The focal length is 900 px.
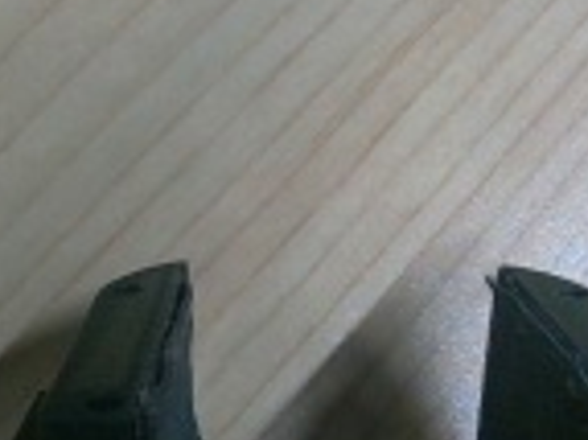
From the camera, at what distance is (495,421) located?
0.093m

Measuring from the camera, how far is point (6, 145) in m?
0.120

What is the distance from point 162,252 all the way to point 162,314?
0.111 ft

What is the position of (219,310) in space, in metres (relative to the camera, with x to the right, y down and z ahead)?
(-0.010, 0.012, 0.116)

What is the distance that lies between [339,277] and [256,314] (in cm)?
1.2

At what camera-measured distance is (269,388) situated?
11.4 cm

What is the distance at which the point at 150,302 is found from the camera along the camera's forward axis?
0.087 meters

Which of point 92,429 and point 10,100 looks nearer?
point 92,429

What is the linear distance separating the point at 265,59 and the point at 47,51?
0.098 ft

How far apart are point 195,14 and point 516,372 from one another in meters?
0.069

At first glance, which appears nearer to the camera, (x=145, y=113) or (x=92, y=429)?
(x=92, y=429)

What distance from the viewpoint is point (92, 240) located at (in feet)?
0.384

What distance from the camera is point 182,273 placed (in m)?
0.093

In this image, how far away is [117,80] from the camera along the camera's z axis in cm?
12.4

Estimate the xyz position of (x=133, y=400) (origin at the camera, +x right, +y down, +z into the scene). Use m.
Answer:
(-0.013, 0.015, 0.070)

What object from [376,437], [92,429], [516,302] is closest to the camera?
[92,429]

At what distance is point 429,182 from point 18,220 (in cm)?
5.6

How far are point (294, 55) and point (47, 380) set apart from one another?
56 millimetres

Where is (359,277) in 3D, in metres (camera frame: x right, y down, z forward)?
(0.009, 0.008, 0.120)

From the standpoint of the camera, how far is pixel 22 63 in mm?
123

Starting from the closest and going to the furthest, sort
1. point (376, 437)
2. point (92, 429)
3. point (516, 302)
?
point (92, 429)
point (516, 302)
point (376, 437)

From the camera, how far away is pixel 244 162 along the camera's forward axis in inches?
4.83

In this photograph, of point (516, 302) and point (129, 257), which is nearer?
point (516, 302)
